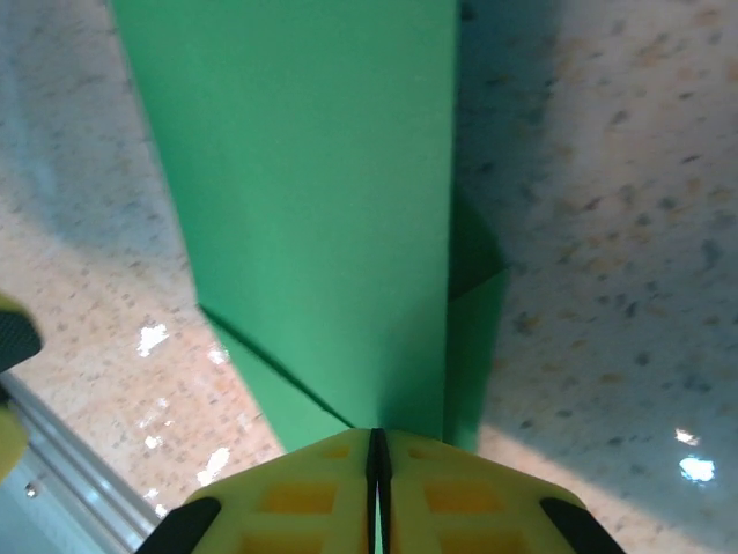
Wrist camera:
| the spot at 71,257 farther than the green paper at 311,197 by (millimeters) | 98 |
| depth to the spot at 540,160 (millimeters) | 78 |
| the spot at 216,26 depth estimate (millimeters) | 87 |
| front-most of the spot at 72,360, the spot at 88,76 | spot at 88,76 |
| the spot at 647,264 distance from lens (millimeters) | 74 |
